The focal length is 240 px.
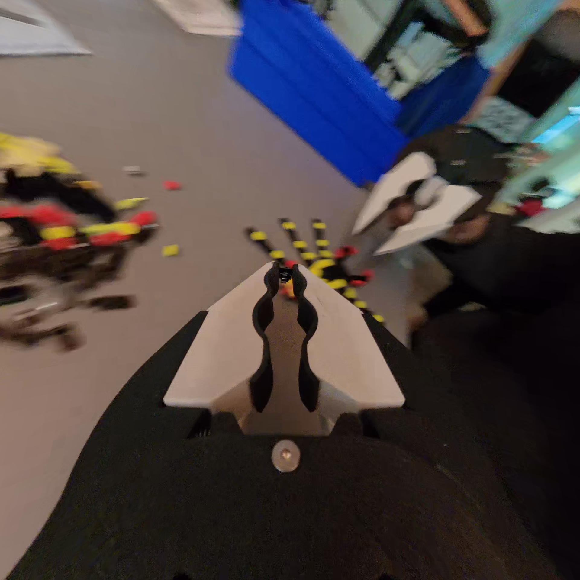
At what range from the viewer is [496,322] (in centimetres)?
30.9

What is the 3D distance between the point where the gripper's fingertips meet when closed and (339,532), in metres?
0.125

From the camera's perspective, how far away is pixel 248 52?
333 millimetres

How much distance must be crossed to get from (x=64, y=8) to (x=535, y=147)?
188.54 inches

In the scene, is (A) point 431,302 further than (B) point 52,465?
Yes

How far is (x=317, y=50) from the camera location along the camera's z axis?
1.022 feet

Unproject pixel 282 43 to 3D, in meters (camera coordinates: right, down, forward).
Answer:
(-0.010, -0.320, 0.315)

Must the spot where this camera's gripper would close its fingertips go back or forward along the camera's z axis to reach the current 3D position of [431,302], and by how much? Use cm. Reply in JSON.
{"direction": "forward", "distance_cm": 32.0}

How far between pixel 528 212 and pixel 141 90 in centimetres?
405.2

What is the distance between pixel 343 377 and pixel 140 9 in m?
0.495

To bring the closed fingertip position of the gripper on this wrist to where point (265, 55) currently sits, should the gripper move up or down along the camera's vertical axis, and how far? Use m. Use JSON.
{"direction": "up", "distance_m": 0.304}

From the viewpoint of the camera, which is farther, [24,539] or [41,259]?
[41,259]

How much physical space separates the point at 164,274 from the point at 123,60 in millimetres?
248

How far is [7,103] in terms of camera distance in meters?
0.162

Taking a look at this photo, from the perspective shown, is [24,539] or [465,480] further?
[24,539]

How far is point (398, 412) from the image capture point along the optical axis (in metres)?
0.062

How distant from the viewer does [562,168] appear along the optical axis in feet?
9.767

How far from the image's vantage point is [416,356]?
280mm

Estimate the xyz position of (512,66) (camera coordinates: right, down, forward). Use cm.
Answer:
(16.2, -16.2, 17.7)

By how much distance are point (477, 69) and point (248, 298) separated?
2.158 meters

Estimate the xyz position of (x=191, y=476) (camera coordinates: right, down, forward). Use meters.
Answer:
(-0.019, 0.036, 0.047)

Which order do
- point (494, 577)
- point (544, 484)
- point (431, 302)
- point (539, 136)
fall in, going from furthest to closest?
point (539, 136), point (431, 302), point (544, 484), point (494, 577)

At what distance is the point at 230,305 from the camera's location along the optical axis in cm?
9.9

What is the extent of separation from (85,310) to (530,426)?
1.118 feet

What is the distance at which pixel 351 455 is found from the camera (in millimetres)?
50

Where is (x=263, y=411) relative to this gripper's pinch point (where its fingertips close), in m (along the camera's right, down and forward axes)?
(-0.018, 0.096, 0.010)

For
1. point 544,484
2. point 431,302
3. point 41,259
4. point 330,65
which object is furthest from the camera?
point 431,302
